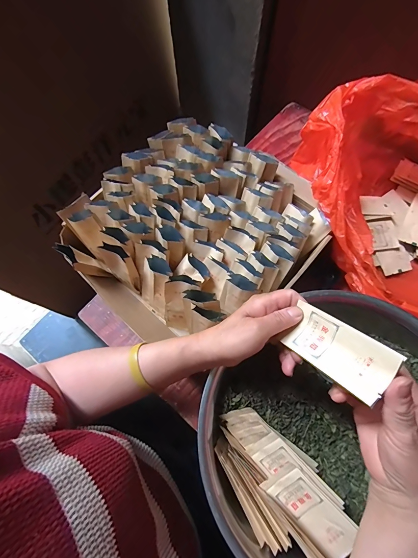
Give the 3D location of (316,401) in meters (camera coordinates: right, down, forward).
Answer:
(0.150, 0.169, 0.393)

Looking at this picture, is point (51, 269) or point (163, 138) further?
point (51, 269)

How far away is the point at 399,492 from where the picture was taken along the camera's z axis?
0.25m

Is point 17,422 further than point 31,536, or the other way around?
point 17,422

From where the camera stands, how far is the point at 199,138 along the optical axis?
46.9 centimetres

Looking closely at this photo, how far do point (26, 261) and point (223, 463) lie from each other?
66.4 cm

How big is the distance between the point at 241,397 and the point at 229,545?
0.471 feet

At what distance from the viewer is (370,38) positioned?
56.2 centimetres

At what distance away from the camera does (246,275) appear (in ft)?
1.32

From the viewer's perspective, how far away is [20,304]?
1.10 meters

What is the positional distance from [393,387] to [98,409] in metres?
0.31

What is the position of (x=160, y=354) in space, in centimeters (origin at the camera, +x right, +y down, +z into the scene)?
(-5.5, 8.6, 32.8)

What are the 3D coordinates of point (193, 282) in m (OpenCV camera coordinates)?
(-0.021, 0.004, 0.399)

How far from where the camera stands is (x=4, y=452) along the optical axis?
215 mm

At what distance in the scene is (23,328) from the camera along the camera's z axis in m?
1.09

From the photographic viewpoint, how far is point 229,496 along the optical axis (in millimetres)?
328

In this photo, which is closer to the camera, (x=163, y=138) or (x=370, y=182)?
(x=163, y=138)

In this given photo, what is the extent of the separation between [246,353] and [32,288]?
0.70m

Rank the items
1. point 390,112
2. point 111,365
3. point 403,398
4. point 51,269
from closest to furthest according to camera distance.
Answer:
point 403,398 → point 111,365 → point 390,112 → point 51,269

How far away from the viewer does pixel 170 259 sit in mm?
430

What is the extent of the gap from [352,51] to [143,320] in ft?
2.22

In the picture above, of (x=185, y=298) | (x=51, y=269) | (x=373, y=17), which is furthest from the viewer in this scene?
(x=51, y=269)

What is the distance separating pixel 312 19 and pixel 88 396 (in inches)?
29.06
